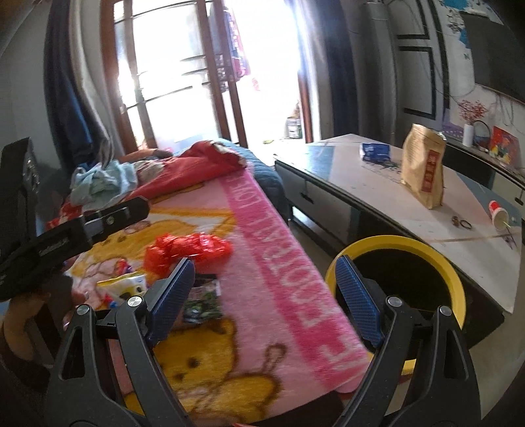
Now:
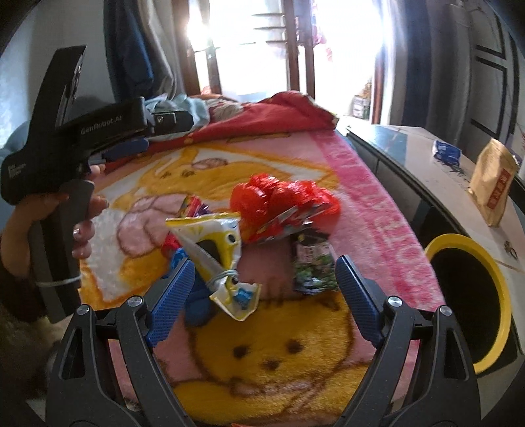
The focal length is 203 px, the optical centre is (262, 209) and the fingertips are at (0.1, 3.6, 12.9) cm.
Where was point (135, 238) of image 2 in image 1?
[90, 298]
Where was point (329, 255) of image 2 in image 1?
[213, 291]
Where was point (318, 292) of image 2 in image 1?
[205, 321]
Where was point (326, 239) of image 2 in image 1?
[214, 279]
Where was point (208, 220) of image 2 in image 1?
[123, 279]
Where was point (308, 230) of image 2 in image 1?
[197, 274]
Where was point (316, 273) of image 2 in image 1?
[204, 306]
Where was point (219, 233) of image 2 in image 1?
[131, 287]
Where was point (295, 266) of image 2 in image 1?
[186, 303]
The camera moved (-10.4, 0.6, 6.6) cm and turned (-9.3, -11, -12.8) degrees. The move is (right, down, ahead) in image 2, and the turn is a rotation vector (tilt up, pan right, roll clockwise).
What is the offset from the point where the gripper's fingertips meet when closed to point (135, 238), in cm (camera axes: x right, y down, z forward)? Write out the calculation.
Match in image 1: (90, 298)
Lens distortion: too large to triangulate
Depth by eye ≈ 26.0 cm
Right of the camera ≈ -19.1 cm
Down from the camera ≈ 4.5 cm
From the fingertips = (right, down, depth) - fingertips = (-19.1, 4.5, 26.0) - (0.1, 3.6, 12.9) = (-19.2, 0.9, 13.1) cm
Between the fingers? no
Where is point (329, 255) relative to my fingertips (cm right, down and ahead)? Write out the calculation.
Match in image 1: (213, 291)
Lens distortion: too large to triangulate
Depth by eye ≈ 20.1 cm
Right of the camera ≈ 7.1 cm
Down from the camera ≈ 4.8 cm
From the fingertips = (right, down, depth) - fingertips = (7.1, 4.8, 20.1) - (0.1, 3.6, 12.9) = (7.0, 1.2, 7.2) cm
Between the fingers? no
